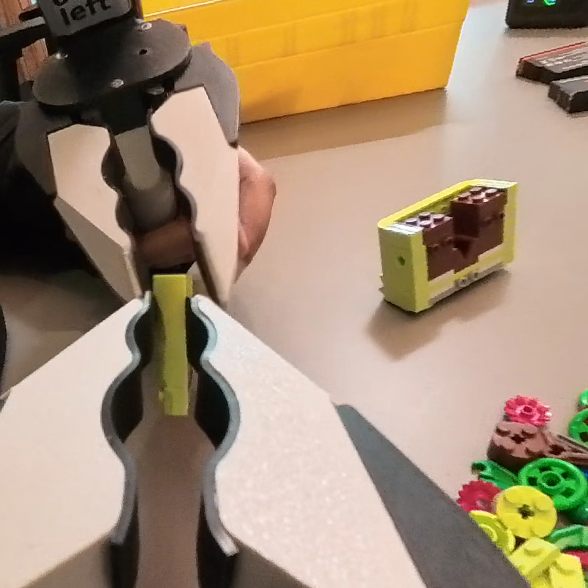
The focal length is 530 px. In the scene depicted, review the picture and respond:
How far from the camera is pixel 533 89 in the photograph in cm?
49.9

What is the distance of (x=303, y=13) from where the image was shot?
0.451 metres

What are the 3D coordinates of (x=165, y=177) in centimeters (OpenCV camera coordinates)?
(-6.2, -5.3, 24.2)

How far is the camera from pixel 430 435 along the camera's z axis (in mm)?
221

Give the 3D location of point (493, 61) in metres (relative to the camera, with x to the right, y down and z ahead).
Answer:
(0.166, -0.205, 0.560)

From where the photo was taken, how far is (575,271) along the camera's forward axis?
302 mm

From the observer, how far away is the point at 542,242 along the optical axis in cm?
32.3

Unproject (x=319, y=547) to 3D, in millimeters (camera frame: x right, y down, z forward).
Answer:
(3, 34, 69)

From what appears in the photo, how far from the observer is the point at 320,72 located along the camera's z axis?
487 mm

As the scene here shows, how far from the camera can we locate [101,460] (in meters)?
0.075

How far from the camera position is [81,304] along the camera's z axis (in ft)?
0.987

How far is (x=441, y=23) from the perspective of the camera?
48.0 centimetres
